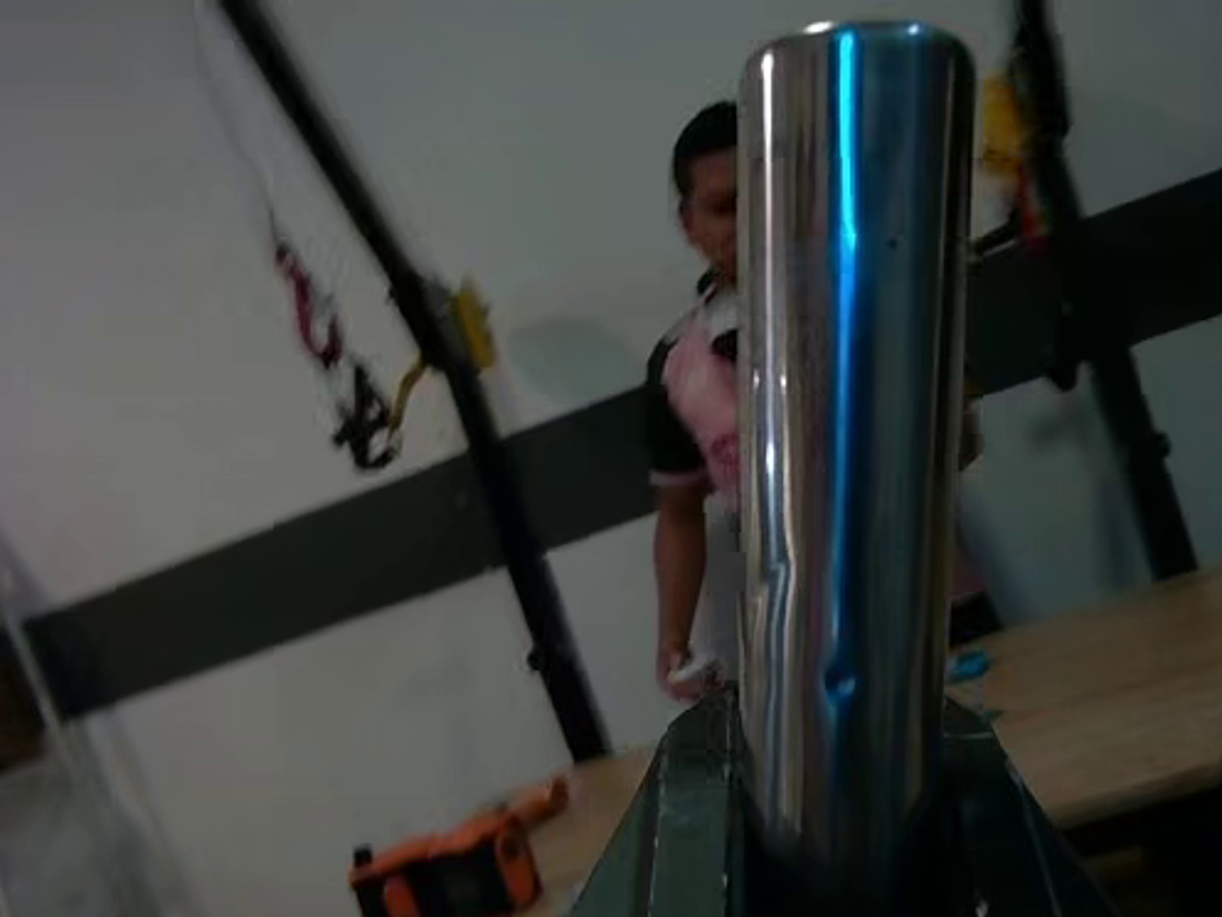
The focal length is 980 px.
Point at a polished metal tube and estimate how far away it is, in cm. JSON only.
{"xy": [853, 109], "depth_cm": 7.1}
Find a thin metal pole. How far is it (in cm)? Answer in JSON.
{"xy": [553, 654], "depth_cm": 140.8}
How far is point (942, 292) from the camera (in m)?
0.075
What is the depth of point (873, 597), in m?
0.074
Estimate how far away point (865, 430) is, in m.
0.074
